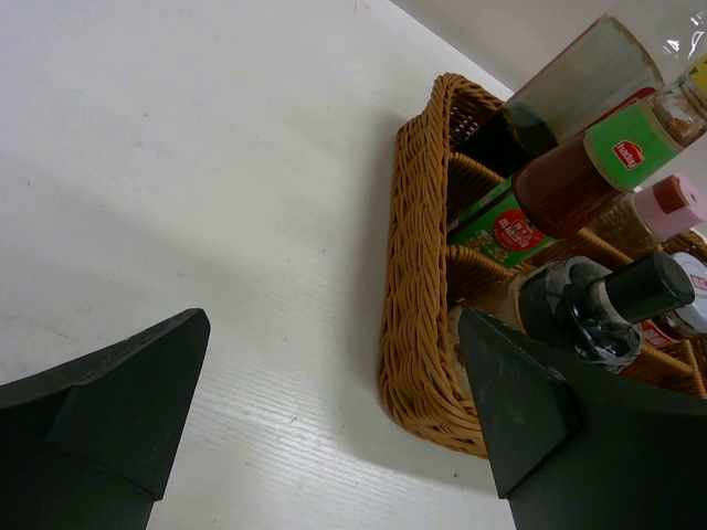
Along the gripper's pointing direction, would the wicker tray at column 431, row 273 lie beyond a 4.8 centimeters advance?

Yes

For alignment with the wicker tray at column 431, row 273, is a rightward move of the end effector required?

Yes

